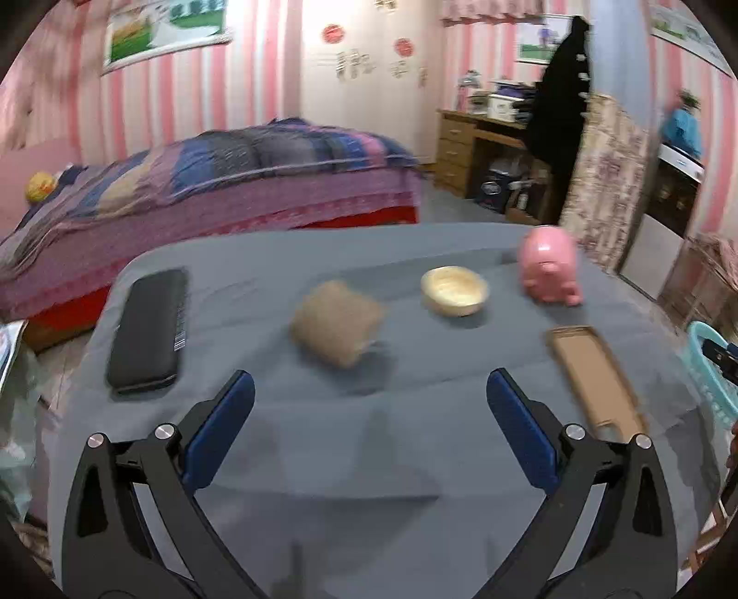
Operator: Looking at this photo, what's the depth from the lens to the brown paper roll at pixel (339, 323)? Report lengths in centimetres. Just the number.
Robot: 20.2
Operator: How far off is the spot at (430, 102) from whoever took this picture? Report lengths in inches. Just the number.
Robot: 97.7
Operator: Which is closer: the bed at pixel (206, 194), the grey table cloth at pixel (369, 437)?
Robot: grey table cloth
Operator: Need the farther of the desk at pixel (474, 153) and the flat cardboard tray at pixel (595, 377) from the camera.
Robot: desk
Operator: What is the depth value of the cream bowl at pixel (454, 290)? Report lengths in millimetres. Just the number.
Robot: 282
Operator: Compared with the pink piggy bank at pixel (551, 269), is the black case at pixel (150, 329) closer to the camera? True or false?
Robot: true
